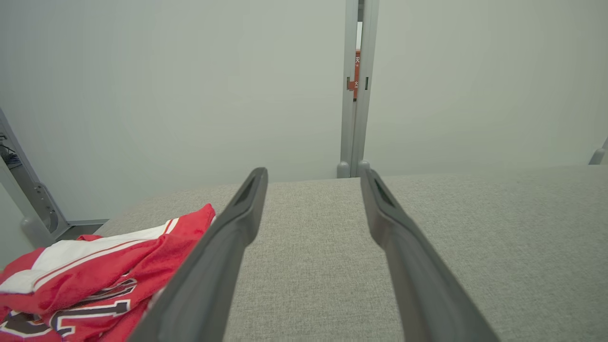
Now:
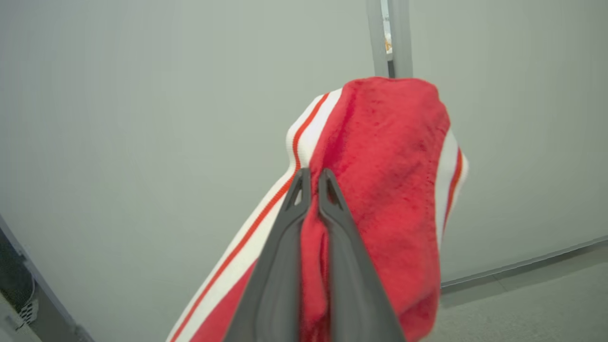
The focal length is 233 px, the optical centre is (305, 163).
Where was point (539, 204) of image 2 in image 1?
[458, 137]
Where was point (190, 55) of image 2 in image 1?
out of view
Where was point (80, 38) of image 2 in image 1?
out of view
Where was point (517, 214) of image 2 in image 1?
[438, 143]
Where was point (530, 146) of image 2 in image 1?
[458, 81]
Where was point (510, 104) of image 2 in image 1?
[446, 38]
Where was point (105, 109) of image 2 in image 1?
out of view
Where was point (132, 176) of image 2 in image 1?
[98, 45]
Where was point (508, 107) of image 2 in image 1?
[445, 40]
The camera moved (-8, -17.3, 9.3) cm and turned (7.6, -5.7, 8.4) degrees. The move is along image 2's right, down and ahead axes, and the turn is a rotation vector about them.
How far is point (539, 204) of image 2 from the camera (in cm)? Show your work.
In image 1: (458, 137)
Lens distortion: too large to triangulate
Depth ≈ 60.3 cm
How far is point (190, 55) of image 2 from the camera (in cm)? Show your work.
In image 1: out of view, so can't triangulate
Depth ≈ 46.5 cm
